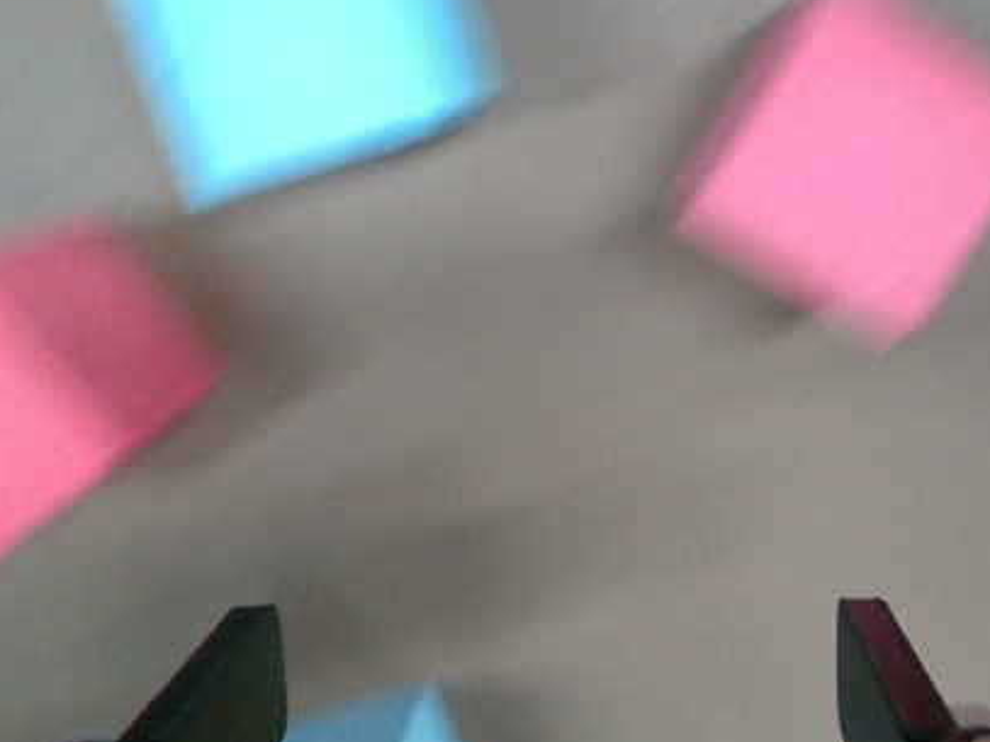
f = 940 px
gripper approach distance the red block seen at (30, 356) - 61 millimeters
tool tip to the light blue block seen at (295, 6) - 139 millimeters
the red block seen at (30, 356) left-right relation to gripper - left
the red foam cube seen at (869, 149) left/right of gripper - right
the red foam cube seen at (869, 149) ahead of fingertips along the gripper's pointing direction - 56 millimeters
